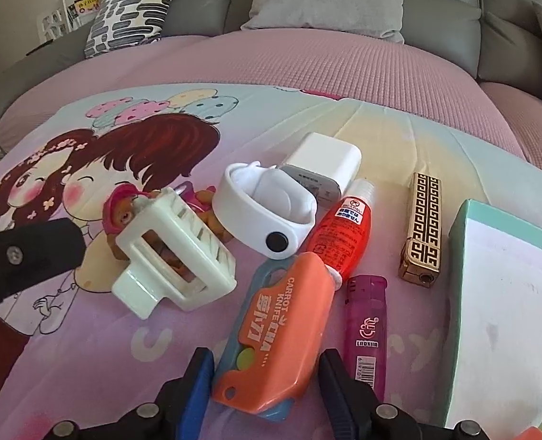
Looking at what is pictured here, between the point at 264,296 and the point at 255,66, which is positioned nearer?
the point at 264,296

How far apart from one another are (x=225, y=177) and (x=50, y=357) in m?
0.14

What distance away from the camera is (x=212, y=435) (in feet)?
0.31

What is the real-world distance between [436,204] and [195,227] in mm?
139

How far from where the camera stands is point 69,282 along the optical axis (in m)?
0.15

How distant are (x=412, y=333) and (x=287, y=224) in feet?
0.26

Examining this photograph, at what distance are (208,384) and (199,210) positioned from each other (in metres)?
0.09

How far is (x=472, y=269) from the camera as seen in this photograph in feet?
0.45

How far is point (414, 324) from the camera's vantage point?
124 mm

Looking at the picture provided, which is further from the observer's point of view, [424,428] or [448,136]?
[448,136]

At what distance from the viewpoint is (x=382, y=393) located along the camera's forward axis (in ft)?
0.32

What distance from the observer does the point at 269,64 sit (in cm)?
41.7

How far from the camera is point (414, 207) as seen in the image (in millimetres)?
159

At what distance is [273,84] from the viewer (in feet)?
1.20

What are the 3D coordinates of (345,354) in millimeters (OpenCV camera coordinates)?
(33, 56, 113)

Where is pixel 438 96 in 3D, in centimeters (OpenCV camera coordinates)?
(23.8, -19.2, 34.9)

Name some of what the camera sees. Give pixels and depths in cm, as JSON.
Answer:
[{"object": "gold patterned lighter", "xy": [422, 223], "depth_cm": 15.0}, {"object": "orange carrot knife toy", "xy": [281, 323], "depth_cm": 10.2}, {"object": "red glue bottle", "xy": [344, 233], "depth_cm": 14.4}, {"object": "purple lighter", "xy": [365, 323], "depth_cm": 11.9}, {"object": "white wristband", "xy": [261, 209], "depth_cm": 12.5}]

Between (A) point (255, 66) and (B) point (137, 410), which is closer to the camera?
(B) point (137, 410)
